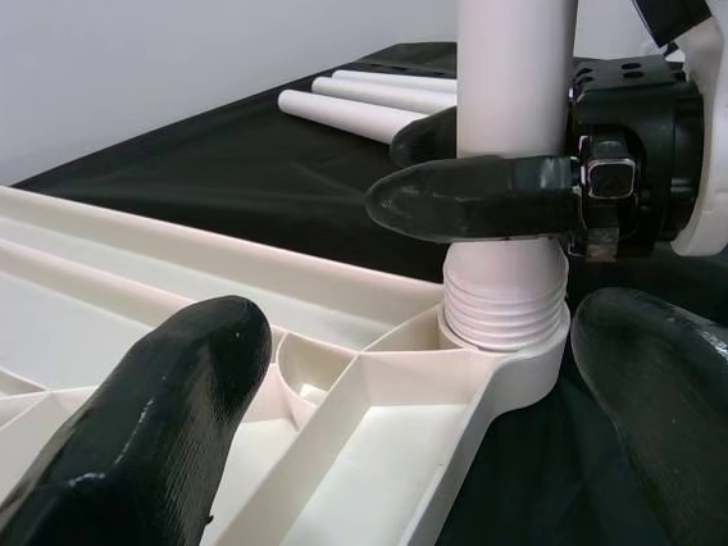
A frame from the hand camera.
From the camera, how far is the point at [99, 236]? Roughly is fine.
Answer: Depth: 0.38 m.
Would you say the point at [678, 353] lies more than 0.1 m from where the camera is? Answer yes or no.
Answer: No.
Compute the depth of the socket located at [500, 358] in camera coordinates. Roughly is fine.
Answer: It's about 0.19 m away.
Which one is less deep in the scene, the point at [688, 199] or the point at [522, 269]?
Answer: The point at [688, 199] is in front.
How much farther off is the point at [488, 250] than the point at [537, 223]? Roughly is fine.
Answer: Something like 0.03 m.
